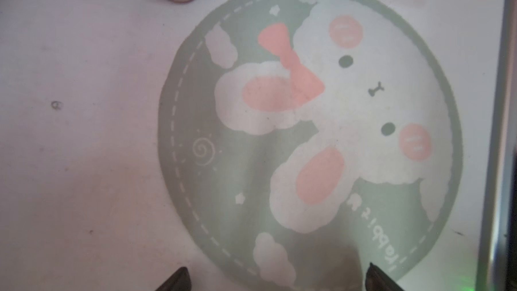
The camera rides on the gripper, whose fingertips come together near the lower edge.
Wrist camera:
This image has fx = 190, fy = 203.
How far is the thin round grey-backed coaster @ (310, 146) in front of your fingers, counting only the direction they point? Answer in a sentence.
Along the tool axis, the thin round grey-backed coaster @ (310, 146) sits beyond the tool tip by 39mm.
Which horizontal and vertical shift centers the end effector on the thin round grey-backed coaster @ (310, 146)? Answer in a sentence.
To point right at the thin round grey-backed coaster @ (310, 146), I need to shift 19mm right and 50mm up.
